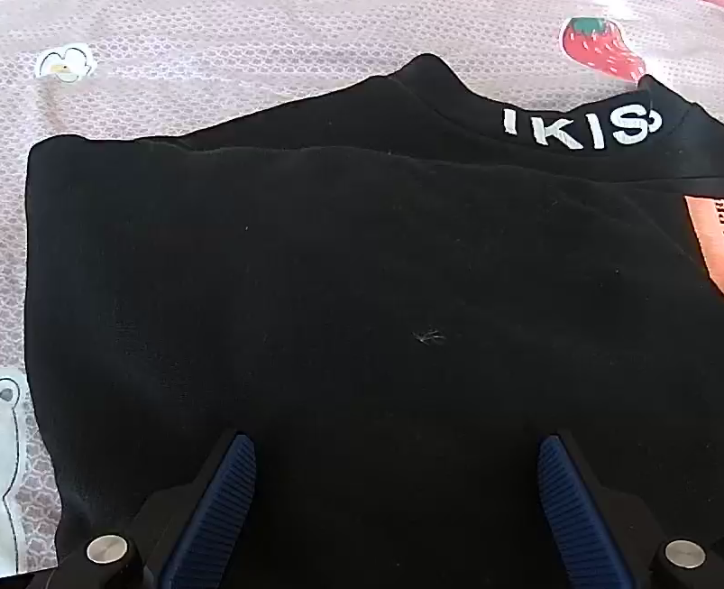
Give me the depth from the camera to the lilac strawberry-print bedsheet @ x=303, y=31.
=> 275 mm
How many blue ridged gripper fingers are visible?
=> Two.
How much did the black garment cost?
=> Can't tell from the photo.
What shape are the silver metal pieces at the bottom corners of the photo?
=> They are round, like flat discs.
